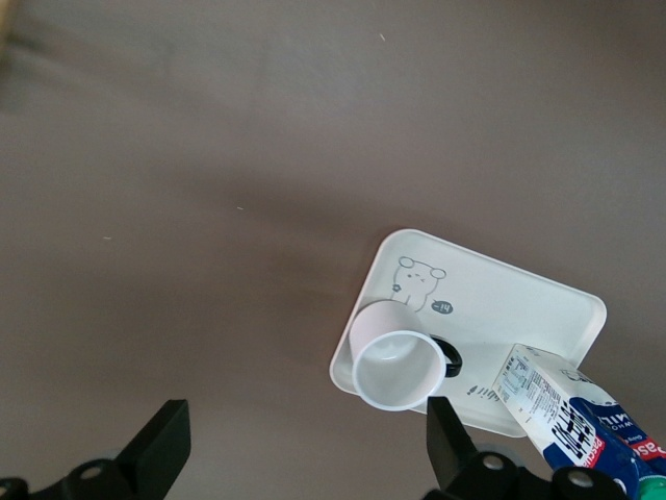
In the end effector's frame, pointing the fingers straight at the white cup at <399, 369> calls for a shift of 3in to the right and 4in down.
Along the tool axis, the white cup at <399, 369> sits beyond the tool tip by 12in.
